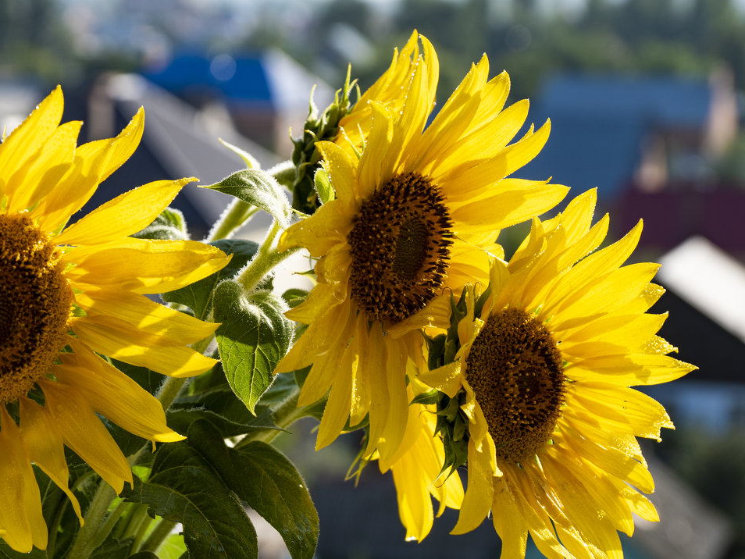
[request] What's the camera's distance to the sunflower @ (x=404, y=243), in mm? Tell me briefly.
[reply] The range from the camera to the sunflower @ (x=404, y=243) is 750 mm.
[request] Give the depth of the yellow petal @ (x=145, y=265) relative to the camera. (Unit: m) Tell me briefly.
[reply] From where the picture was taken, the yellow petal @ (x=145, y=265) is about 0.677 m away.
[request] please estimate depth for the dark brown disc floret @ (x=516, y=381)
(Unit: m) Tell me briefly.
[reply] The dark brown disc floret @ (x=516, y=381) has a depth from the camera of 0.755 m.
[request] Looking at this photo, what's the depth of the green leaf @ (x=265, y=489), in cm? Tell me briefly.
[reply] Seen from the camera, the green leaf @ (x=265, y=489) lies at a depth of 72.0 cm.
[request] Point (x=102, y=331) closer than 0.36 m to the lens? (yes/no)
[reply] no
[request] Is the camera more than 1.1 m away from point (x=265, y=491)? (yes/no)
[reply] no
